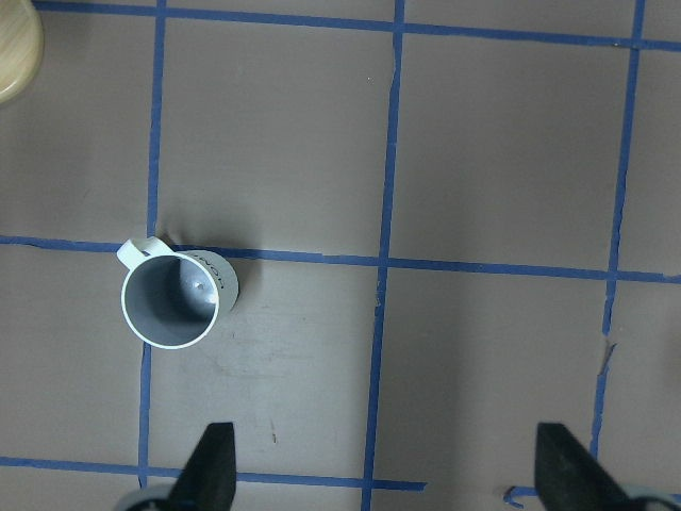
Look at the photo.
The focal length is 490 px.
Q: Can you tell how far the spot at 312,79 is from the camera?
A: 50.7 centimeters.
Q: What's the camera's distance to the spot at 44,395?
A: 52.6 centimeters.
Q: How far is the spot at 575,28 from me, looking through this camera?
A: 50.4 centimeters.
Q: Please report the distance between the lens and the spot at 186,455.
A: 53.1 centimeters.
